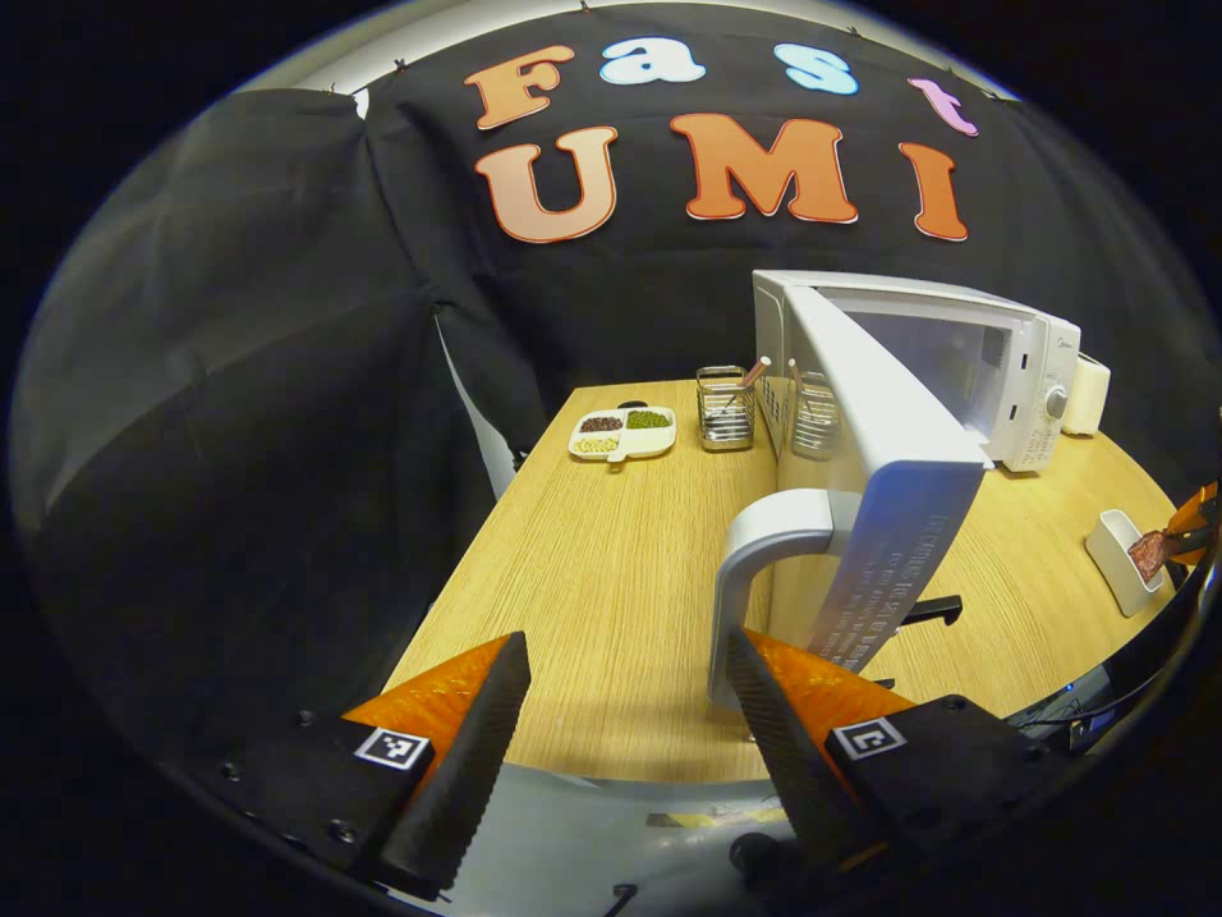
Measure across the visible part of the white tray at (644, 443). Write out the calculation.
Real size ≈ 16.8 cm
Edge pixels: (569, 440), (675, 430)
Apparent size = √((675 - 569)² + (440 - 430)²) = 106 px
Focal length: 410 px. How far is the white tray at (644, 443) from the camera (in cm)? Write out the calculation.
Depth = focal length · real size / apparent size = 410 · 16.8 / 106 = 65.0 cm
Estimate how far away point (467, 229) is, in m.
0.76
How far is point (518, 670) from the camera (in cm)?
12.5
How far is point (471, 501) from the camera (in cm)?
108.0
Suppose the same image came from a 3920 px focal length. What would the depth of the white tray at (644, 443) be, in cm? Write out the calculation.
Depth = focal length · real size / apparent size = 3920 · 16.8 / 106 = 621.3 cm
